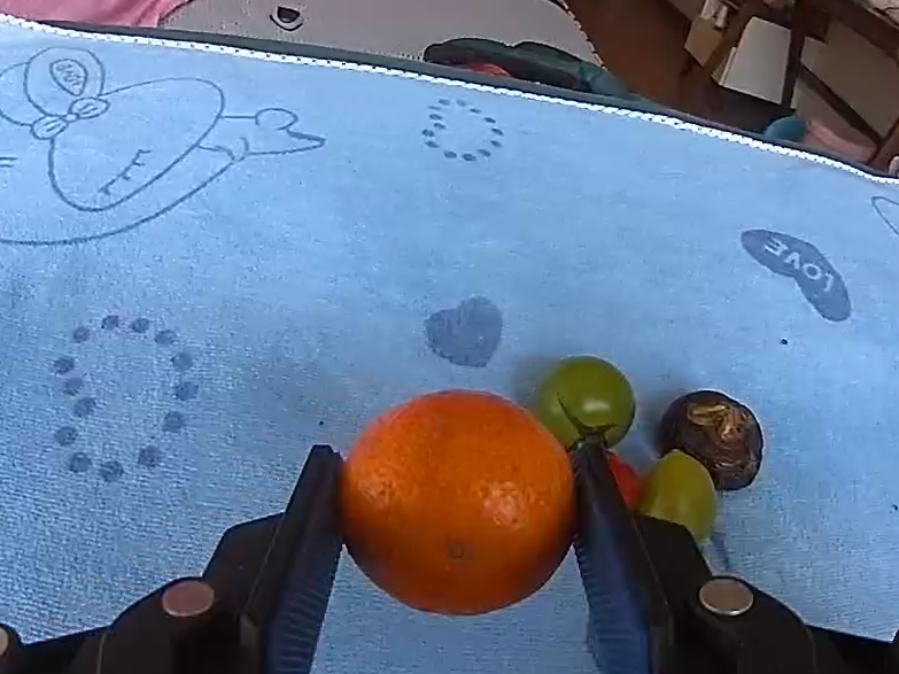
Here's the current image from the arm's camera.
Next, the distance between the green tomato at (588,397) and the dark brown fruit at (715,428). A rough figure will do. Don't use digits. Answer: five centimetres
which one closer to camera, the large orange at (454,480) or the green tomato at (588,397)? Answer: the large orange
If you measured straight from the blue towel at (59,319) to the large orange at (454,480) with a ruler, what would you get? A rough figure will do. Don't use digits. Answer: nineteen centimetres
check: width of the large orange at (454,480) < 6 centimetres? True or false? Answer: true
